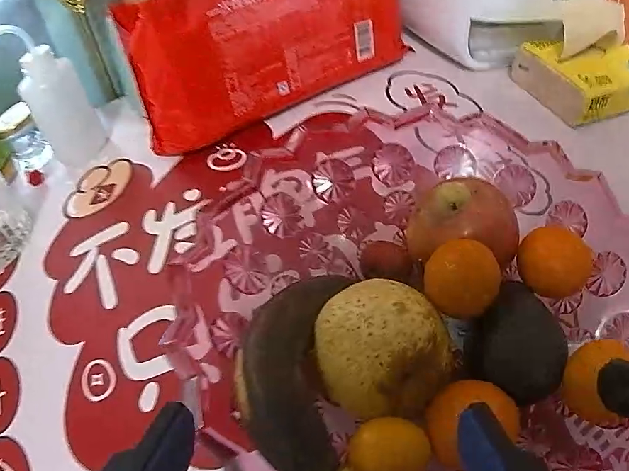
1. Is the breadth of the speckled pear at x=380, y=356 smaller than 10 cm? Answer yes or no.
yes
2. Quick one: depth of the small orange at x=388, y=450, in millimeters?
Close to 178 mm.
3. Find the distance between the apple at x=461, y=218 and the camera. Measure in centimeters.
Roughly 22.7 cm.
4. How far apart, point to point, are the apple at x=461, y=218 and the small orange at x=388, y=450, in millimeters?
About 129 mm.
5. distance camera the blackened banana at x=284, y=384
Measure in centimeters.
Looks like 18.3 cm.
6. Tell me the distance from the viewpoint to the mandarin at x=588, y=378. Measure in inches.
Depth: 6.7 in.
